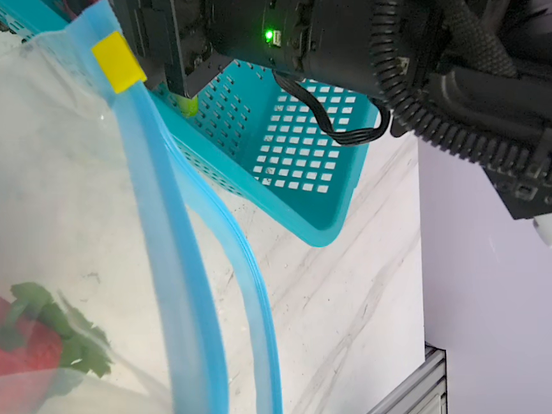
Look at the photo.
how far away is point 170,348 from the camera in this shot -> approx. 8.9 cm
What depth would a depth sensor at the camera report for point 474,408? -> approx. 80.2 cm
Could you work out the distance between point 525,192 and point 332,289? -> approx. 37.9 cm
